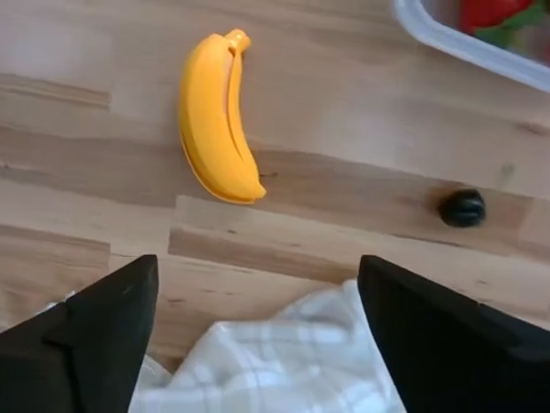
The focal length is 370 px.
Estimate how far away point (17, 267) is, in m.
0.266
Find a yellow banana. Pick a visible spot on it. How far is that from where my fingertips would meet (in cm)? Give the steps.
Where the fingertips would meet: at (267, 274), depth ≈ 11.0 cm
Yellow banana: at (220, 121), depth ≈ 19.7 cm
Forward = object depth - fingertip depth = 19.7 - 11.0 = 8.7 cm
Right of the fingertips ≈ -1.7 cm
Down from the fingertips ≈ -6.6 cm
Total distance = sqrt(forward^2 + right^2 + down^2) = sqrt(8.7^2 + (-1.7)^2 + (-6.6)^2) = 11.1 cm
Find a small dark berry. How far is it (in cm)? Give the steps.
Location: (461, 207)
Edge pixels: (461, 188), (461, 227)
Apparent size = 227 - 188 = 39 px
Real size ≈ 2.4 cm
Depth = focal length * real size / apparent size = 370 * 2.4 / 39 = 22.8 cm
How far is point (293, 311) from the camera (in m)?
0.259
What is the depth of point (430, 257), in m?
0.256
